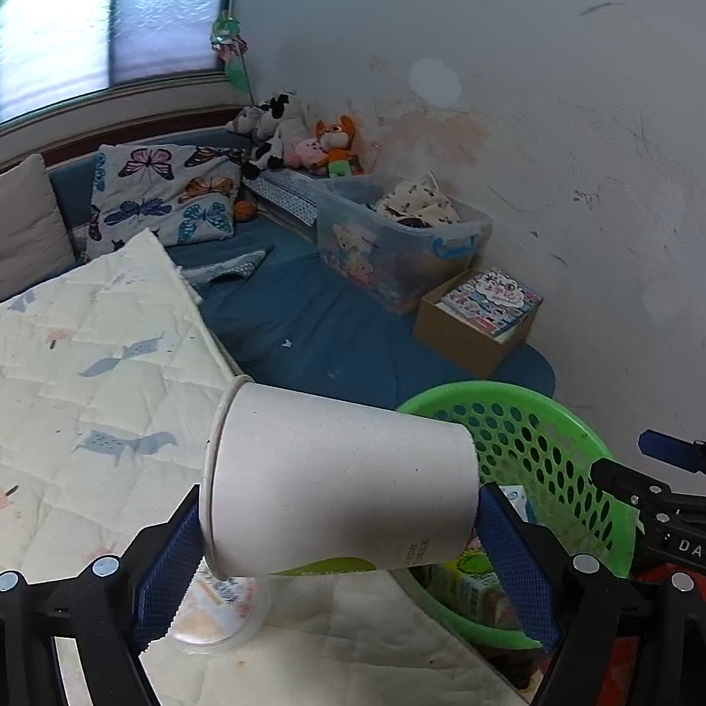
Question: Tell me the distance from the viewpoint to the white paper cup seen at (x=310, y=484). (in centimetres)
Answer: 9.9 cm

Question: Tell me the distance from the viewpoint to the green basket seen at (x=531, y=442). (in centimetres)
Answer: 39.8 cm

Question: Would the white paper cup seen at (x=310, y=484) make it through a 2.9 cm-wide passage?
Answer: nope

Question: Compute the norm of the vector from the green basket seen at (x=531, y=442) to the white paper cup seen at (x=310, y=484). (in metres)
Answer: 0.376 m

